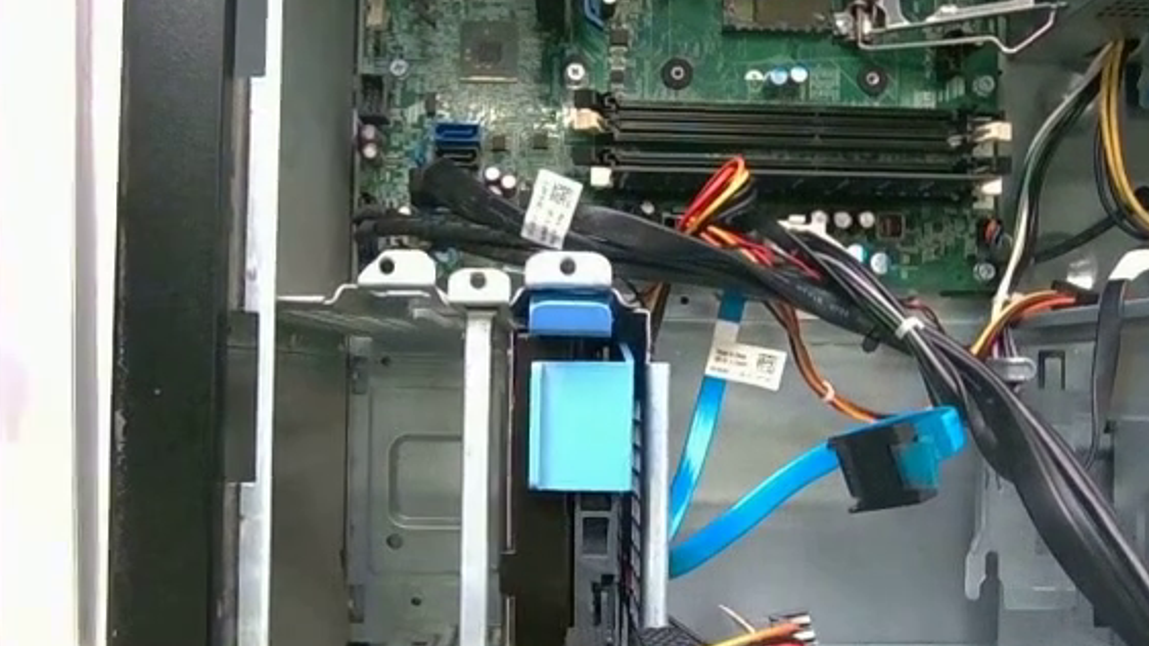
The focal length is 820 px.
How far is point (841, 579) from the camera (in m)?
0.32
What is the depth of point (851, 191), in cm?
29.6
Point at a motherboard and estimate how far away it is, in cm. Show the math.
Location: (618, 23)
Edges: (358, 74), (998, 74)
Size in the image = 998 − 358 = 640 px
Real size ≈ 24.3 cm
Distance = focal length × real size / size in the image = 820 × 24.3 / 640 = 31.1 cm
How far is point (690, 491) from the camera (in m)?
0.25
